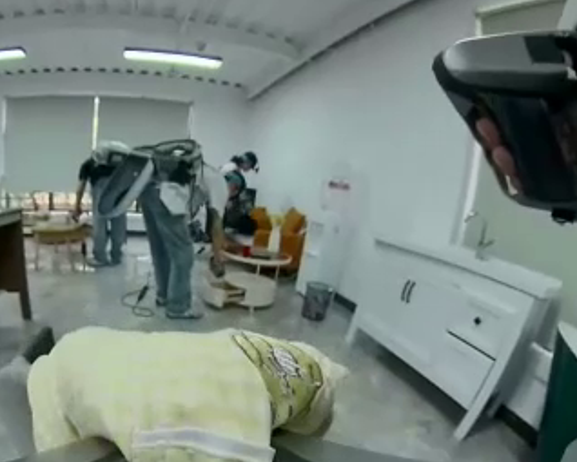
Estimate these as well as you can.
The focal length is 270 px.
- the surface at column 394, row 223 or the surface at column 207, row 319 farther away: surface at column 394, row 223
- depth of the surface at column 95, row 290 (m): 1.9
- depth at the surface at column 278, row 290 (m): 2.9
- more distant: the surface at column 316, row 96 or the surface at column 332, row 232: surface at column 316, row 96
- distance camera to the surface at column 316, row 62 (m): 3.5
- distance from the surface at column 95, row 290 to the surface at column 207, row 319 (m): 1.1
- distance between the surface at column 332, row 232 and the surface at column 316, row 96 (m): 1.8
